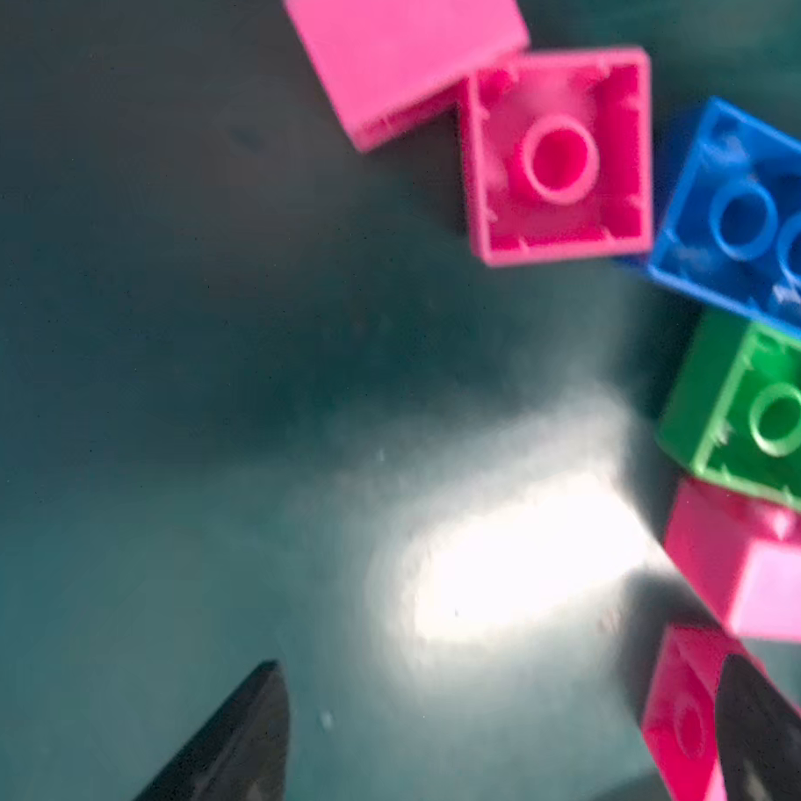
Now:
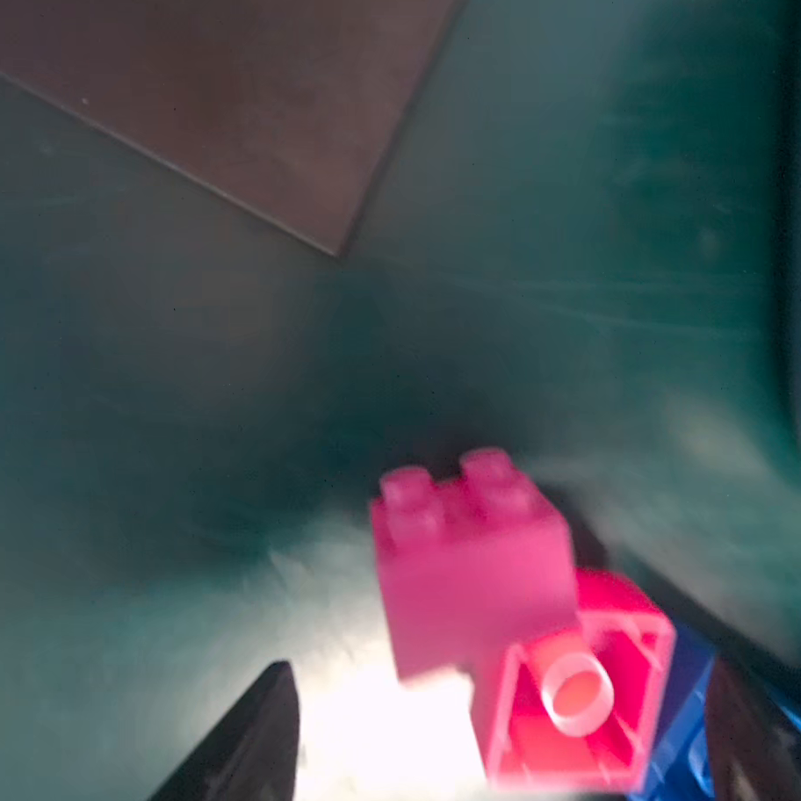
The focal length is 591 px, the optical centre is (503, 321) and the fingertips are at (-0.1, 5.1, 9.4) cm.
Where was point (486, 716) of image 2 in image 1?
[465, 189]
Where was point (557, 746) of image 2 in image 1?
[554, 221]
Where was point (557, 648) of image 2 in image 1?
[527, 112]
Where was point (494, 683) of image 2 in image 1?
[465, 151]
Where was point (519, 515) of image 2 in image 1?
out of view
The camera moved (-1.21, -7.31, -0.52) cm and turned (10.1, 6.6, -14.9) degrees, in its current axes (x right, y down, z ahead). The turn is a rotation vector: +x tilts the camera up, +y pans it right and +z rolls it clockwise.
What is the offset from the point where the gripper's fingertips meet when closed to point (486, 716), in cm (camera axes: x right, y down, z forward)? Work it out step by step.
Same point in image 1: (465, 189)
Lens distortion: small, but non-square pixels can throw off triangulation
Estimated depth ≈ 10.9 cm
Right of the camera ≈ -0.3 cm
Down from the camera ≈ 6.8 cm
From the fingertips = (right, down, depth) − fingertips = (-0.3, 6.8, 10.9) − (-0.1, 5.1, 9.4) = (-0.2, 1.7, 1.5) cm
Would closing now pinch that exact spot? no
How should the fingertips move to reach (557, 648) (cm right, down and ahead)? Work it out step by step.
Same point in image 1: (527, 112)
Lens distortion: small, but non-square pixels can throw off triangulation
Estimated depth ≈ 11.1 cm
Right of the camera ≈ 1.0 cm
Down from the camera ≈ 5.7 cm
From the fingertips = (right, down, depth) − fingertips = (1.0, 5.7, 11.1) − (-0.1, 5.1, 9.4) = (1.1, 0.6, 1.7) cm
Would closing now pinch that exact spot? maybe
